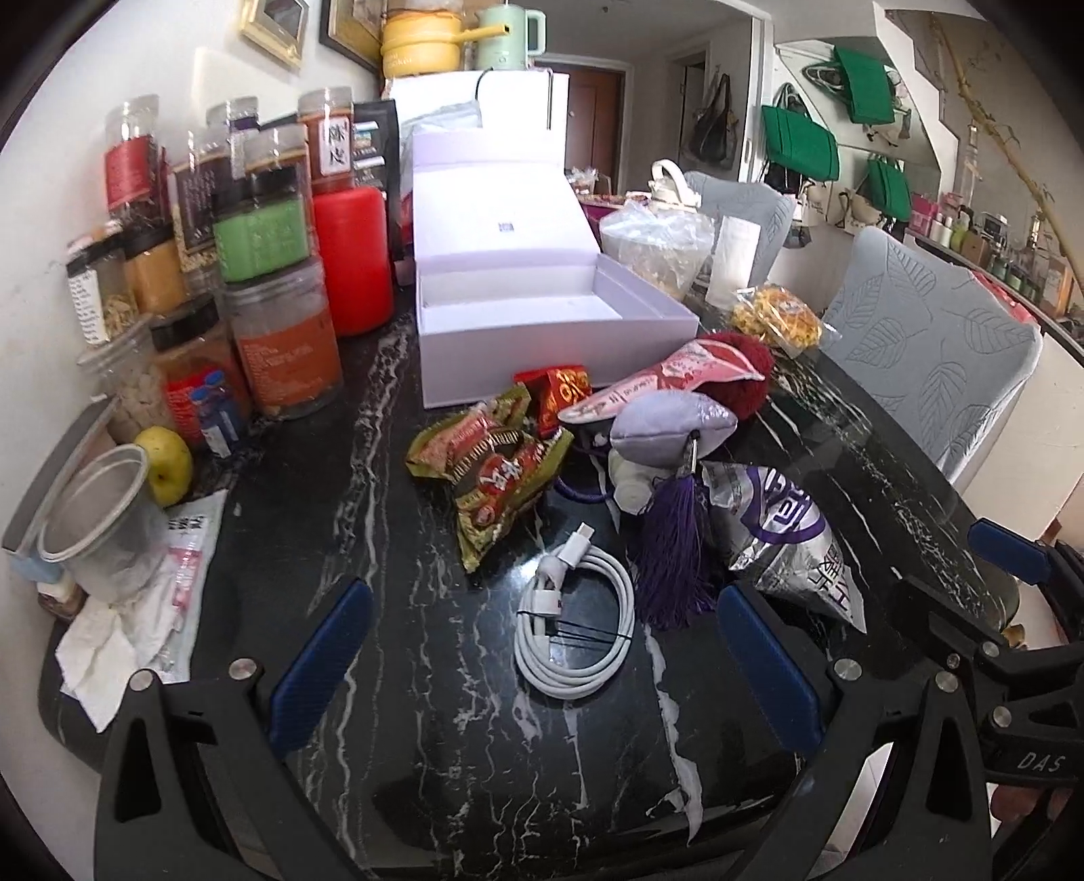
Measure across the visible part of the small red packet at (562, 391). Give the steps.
Actual size ≈ 3.9 cm
Edges: (536, 404), (588, 380)
Apparent size = √((588 − 536)² + (404 − 380)²) = 57 px
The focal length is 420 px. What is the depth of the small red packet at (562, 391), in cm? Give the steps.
Distance = focal length × actual size / apparent size = 420 × 3.9 / 57 = 28.7 cm
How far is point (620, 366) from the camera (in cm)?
31.9
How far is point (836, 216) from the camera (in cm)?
164.2
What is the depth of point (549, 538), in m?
0.21
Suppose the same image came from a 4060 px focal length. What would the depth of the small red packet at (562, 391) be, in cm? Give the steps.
Distance = focal length × actual size / apparent size = 4060 × 3.9 / 57 = 277.8 cm
